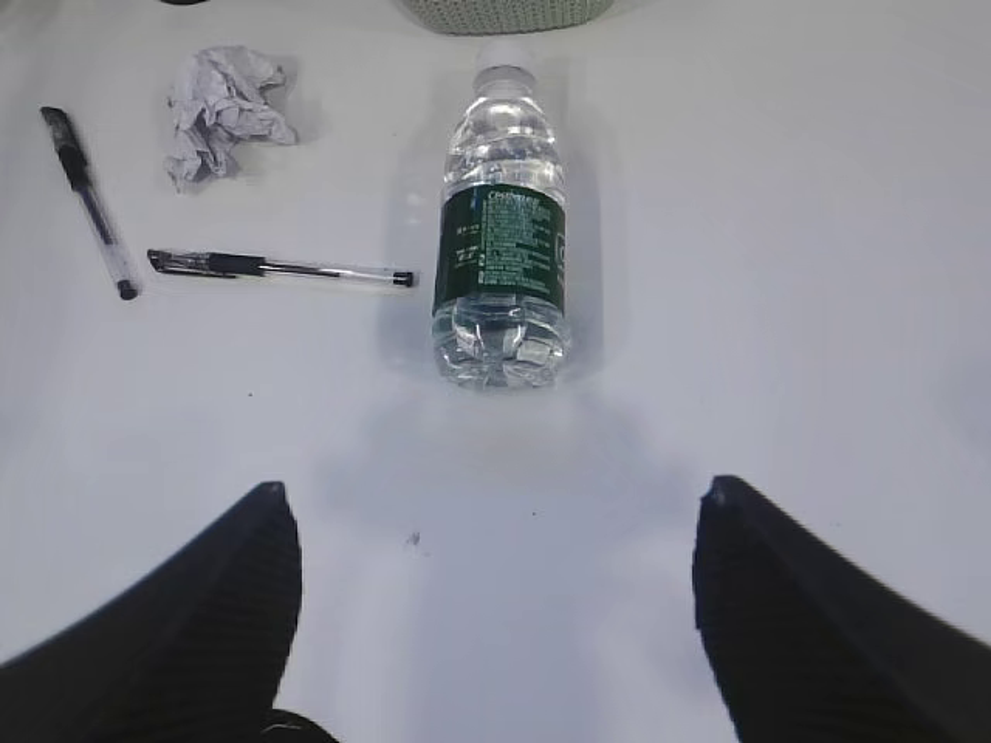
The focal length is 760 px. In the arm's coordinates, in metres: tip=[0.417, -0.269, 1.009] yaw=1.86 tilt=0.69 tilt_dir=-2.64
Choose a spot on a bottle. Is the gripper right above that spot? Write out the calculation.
Bottle: pixel (500, 328)
Where the gripper would land: (568, 520)
Offset right in the image ~ -0.024 m
Offset up in the image ~ 0.079 m
Image right, in the arm's axes = (cos(yaw), sin(yaw)) = (cos(1.86), sin(1.86)) = (-0.285, 0.958)
Image up, in the arm's axes = (-sin(yaw), cos(yaw)) = (-0.958, -0.285)
Move = offset right * image right + offset up * image up = -0.024 * (-0.285, 0.958) + 0.079 * (-0.958, -0.285) = (-0.069, -0.046) m
New position = tip + move = (0.417, -0.269) + (-0.069, -0.046) = (0.348, -0.315) m
Distance to move = sqrt((-0.069)**2 + (-0.046)**2) = 0.083 m
Lined up (within 0.02 m)? 0.083 >= 0.02, so no
